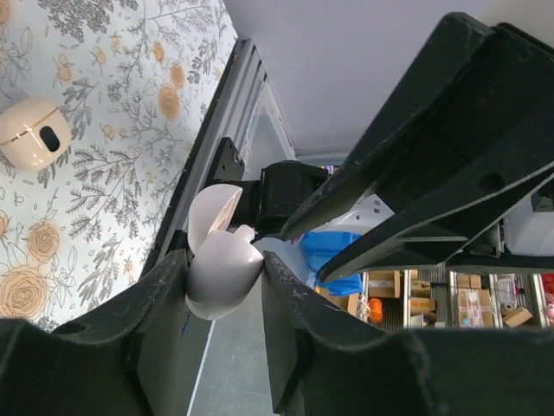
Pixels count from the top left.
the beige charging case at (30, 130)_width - 51 millimetres.
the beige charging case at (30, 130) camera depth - 254 millimetres.
